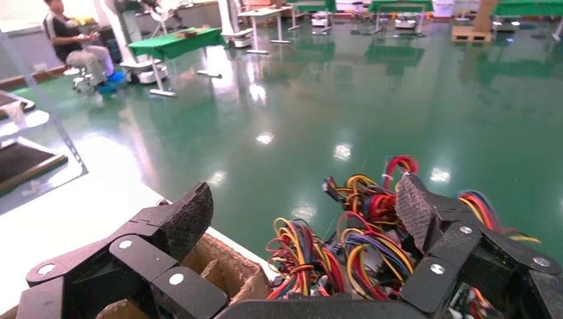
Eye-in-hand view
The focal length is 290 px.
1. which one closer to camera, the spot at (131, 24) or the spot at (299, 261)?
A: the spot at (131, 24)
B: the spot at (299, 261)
B
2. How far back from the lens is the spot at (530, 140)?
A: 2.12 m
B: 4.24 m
A
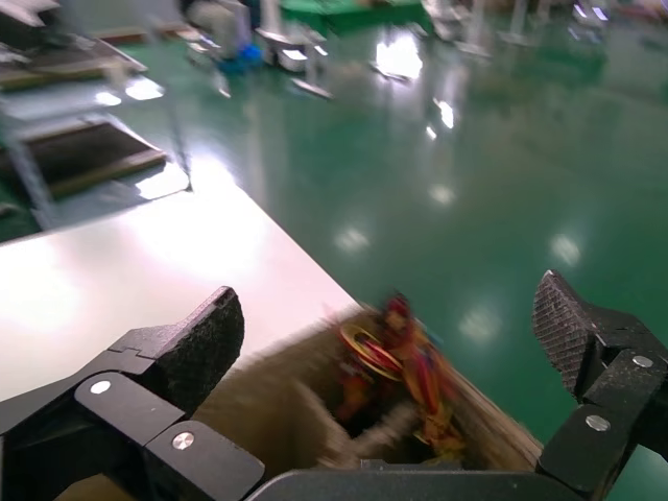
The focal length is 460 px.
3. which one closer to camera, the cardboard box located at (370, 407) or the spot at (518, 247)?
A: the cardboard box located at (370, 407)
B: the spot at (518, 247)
A
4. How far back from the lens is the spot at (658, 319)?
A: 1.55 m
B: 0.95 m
A
